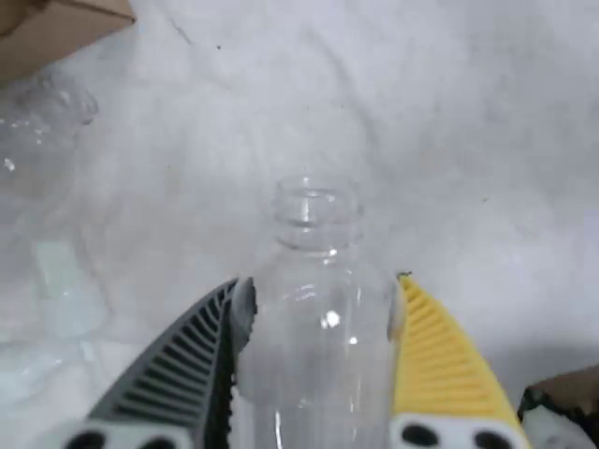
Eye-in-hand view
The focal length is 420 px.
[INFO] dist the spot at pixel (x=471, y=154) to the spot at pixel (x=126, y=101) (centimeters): 13.2
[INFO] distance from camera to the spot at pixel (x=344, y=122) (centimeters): 16.0
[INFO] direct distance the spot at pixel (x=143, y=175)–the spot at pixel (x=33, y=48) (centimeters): 5.4
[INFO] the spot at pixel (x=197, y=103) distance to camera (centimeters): 15.8
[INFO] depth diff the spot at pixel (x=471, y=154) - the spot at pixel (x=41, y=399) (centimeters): -3.8
